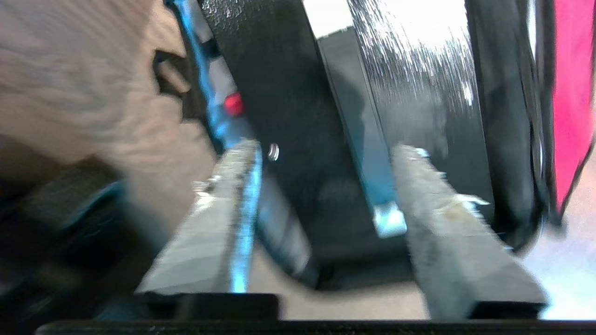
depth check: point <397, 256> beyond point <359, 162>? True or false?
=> true
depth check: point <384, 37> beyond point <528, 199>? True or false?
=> false
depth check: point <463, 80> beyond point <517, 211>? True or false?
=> false
